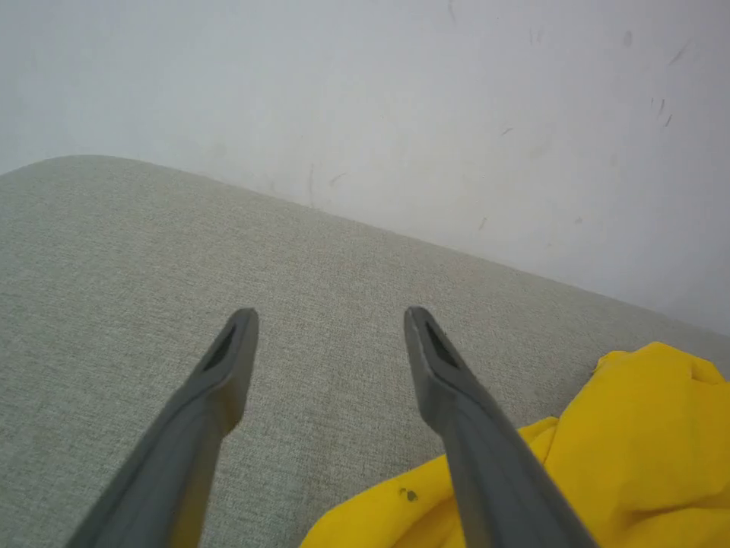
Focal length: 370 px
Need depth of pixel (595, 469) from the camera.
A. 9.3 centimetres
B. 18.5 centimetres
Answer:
B
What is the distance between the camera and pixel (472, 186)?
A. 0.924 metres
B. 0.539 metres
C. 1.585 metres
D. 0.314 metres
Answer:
B
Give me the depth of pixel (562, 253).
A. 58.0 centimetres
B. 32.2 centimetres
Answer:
A
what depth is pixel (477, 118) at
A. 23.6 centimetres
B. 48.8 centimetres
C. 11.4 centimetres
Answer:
B
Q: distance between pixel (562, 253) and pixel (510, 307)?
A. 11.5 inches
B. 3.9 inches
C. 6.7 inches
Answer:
A
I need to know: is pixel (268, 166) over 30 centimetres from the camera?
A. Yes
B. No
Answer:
A
